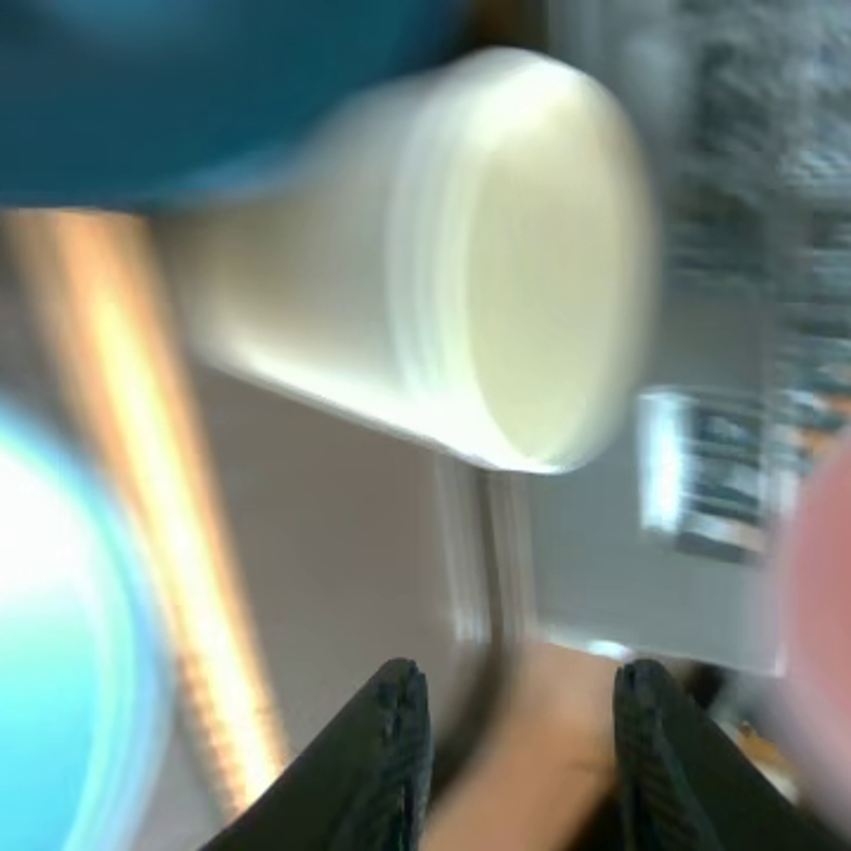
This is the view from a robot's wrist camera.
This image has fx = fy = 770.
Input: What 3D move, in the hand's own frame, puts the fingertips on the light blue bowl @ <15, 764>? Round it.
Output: 9 centimetres to the left, 4 centimetres down, 2 centimetres forward
